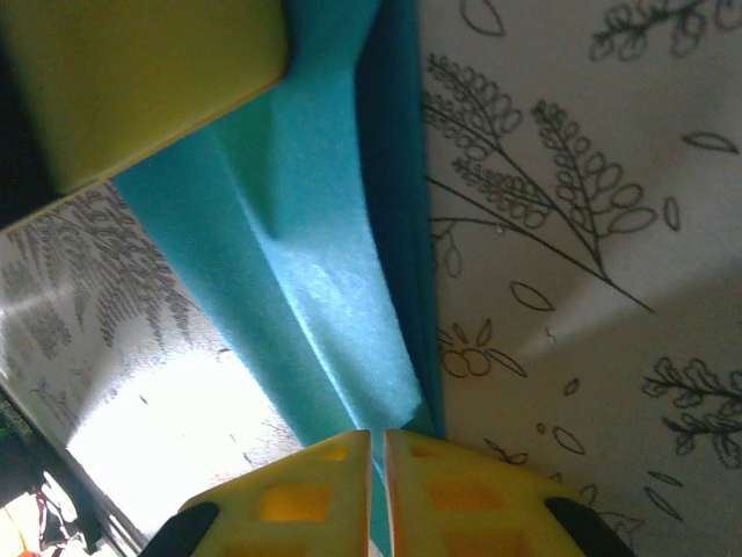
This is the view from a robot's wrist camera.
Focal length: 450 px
the paper at (325,267) L/R	left
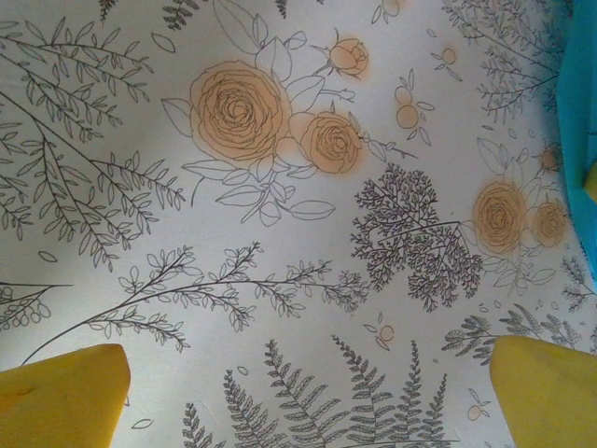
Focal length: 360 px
the plane at (578,112) L/R	right
